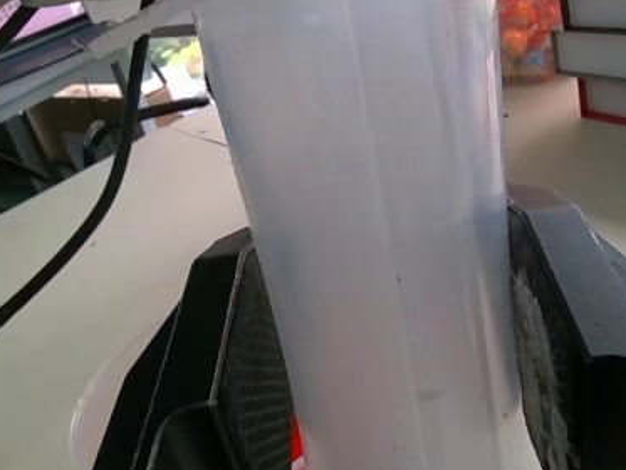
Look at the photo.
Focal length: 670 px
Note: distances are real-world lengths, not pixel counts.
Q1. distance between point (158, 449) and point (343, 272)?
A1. Roughly 29 millimetres.

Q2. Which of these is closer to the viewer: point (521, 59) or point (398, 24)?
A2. Point (398, 24).

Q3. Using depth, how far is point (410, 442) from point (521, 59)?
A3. Roughly 503 millimetres.

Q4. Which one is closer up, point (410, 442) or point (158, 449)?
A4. Point (158, 449).

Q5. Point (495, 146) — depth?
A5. Roughly 80 millimetres.

